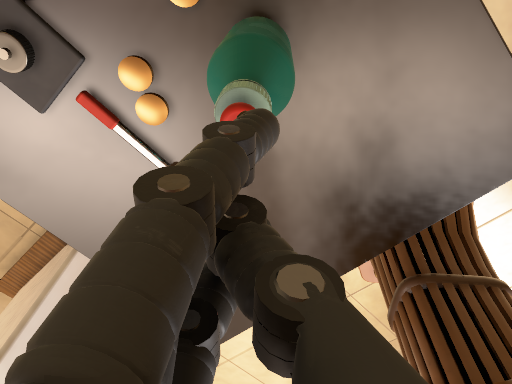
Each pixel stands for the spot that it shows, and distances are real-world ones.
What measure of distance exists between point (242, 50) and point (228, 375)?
222.8 cm

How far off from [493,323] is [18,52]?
920 mm

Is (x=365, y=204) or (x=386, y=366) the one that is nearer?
(x=386, y=366)

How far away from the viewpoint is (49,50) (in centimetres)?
40.7

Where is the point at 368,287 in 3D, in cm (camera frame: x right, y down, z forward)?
(53.1, 45.0, 169.2)

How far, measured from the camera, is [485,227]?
1.48 meters

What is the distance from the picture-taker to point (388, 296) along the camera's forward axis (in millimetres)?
920

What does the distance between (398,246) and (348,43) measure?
2.169 ft

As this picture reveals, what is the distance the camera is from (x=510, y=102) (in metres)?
0.42

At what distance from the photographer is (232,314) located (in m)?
0.12

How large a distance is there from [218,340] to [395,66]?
15.34 inches

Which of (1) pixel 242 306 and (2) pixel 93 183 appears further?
(2) pixel 93 183

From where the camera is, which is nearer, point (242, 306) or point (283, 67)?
point (242, 306)

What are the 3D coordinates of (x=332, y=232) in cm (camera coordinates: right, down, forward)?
(11.4, 6.0, 53.5)

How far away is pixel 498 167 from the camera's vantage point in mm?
465

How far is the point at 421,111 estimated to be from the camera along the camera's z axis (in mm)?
431

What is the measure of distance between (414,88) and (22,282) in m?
1.84

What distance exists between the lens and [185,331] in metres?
0.10

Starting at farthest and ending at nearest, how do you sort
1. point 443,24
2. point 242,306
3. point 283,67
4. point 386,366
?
point 443,24
point 283,67
point 242,306
point 386,366

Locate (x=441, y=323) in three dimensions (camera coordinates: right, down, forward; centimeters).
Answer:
(38.8, 27.5, 75.1)

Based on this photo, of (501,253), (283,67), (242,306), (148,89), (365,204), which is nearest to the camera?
(242,306)

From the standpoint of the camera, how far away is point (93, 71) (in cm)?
42.6

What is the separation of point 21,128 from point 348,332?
52.7cm
